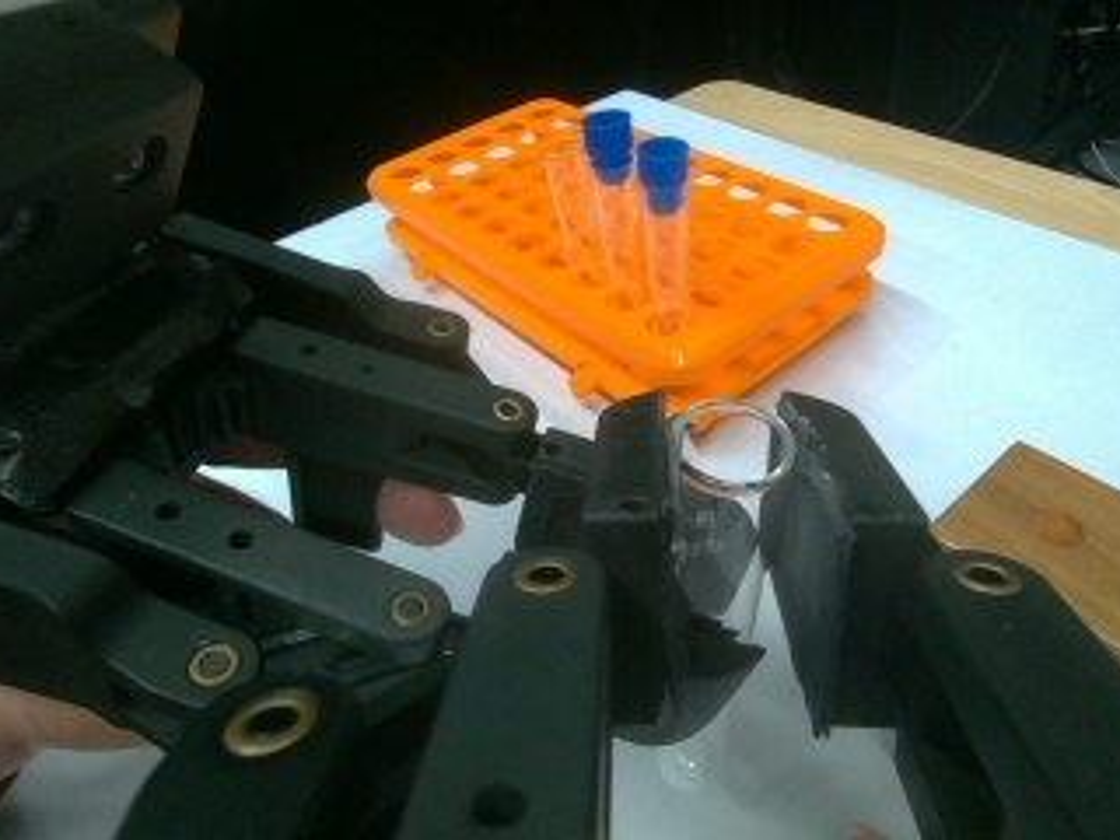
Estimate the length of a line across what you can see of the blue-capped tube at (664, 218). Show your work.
True size ≈ 6.5 cm
Edge pixels: (662, 138), (667, 330)
Apparent size = sqrt((667 - 662)^2 + (330 - 138)^2) = 192 px
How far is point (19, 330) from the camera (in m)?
0.10
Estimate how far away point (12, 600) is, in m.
0.08
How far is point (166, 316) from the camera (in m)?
0.12
